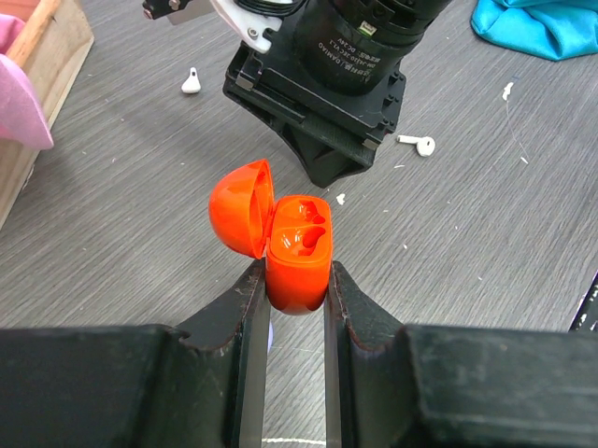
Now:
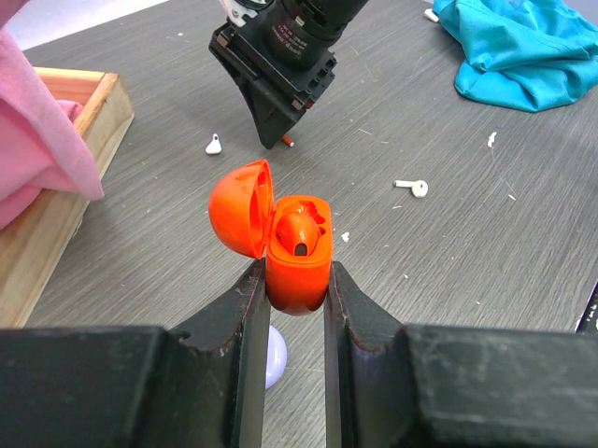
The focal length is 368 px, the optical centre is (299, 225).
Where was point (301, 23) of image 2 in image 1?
moved
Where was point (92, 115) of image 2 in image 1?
[36, 36]
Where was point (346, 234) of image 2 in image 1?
[341, 196]
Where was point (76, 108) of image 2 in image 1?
[16, 25]
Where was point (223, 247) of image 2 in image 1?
[202, 207]
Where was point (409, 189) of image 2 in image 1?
[414, 145]
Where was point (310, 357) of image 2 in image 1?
[298, 336]
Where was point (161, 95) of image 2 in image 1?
[127, 15]
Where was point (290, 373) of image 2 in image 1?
[275, 353]
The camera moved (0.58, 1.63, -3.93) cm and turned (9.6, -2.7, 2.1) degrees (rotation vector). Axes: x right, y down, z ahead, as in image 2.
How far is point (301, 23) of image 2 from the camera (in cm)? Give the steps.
Match in image 1: it moved, so can't triangulate
Estimated depth ≈ 27.0 cm
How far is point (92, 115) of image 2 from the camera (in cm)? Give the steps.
Match in image 1: (36, 36)
Lens distortion: small
With the camera's turn undone = (36, 36) rotated by (-9.6, 2.7, -2.1) degrees = (72, 121)
Disparity in x = 72 - 92 = -20 px
Pixels from centre = 72 - 299 = -227 px
Depth = (focal length * move right - pixels from centre * move ahead) / disparity = (368 * 0.58 - (-227) * (-3.93)) / (-20) = (213.44 - 892.11) / (-20) = -678.67 / (-20) = 33.9 cm
